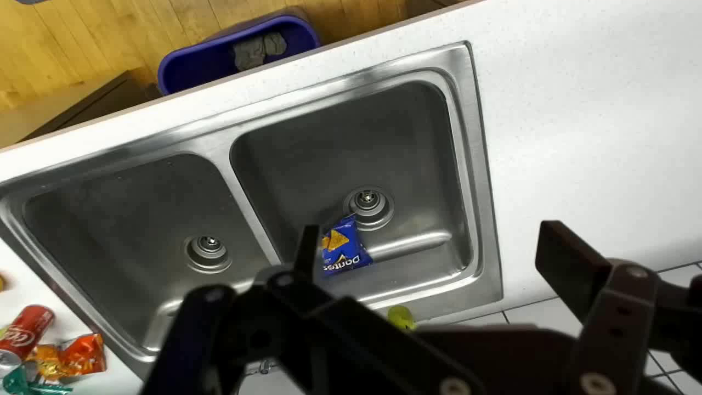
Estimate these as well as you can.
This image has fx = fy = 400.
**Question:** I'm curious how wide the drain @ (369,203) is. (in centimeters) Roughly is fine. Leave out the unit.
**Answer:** 9

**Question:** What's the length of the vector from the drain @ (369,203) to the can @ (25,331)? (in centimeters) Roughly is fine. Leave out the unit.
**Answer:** 68

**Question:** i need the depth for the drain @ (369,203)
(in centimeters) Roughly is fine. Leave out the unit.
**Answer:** 83

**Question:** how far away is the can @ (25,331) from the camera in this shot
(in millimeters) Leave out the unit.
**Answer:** 733

